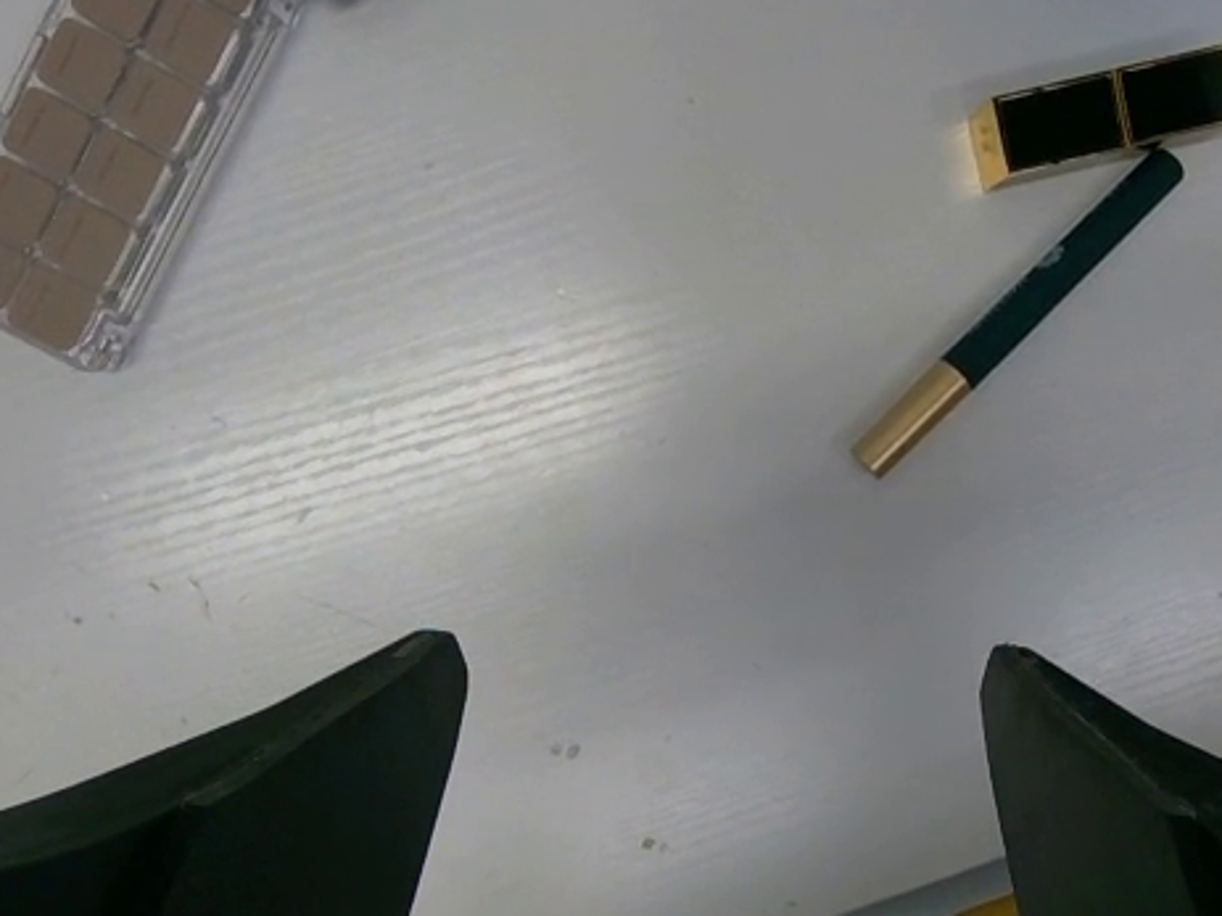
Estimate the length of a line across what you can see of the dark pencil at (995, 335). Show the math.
True span ≈ 13.3 cm
Opposite edges: (863, 465), (1177, 159)
Span in the image = √((1177 - 863)² + (465 - 159)²) = 438 px
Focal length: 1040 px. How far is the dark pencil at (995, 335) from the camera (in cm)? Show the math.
Depth = focal length · true span / span in the image = 1040 · 13.3 / 438 = 31.6 cm
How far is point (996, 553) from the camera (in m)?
0.329
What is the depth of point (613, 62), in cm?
29.9
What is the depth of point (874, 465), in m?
0.312
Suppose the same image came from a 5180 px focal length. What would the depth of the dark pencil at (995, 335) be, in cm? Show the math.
Depth = focal length · true span / span in the image = 5180 · 13.3 / 438 = 157.3 cm
